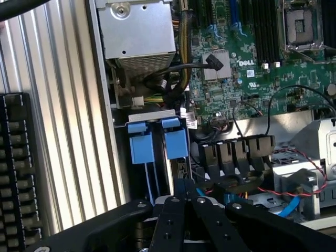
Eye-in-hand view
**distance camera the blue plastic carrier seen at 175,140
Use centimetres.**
Approx. 20.1 centimetres

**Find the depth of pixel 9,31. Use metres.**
Approx. 0.321 metres

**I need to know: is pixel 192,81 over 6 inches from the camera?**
Yes

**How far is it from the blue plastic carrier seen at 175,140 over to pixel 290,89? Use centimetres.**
Approx. 27.1 centimetres

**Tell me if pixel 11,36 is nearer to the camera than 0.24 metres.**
No

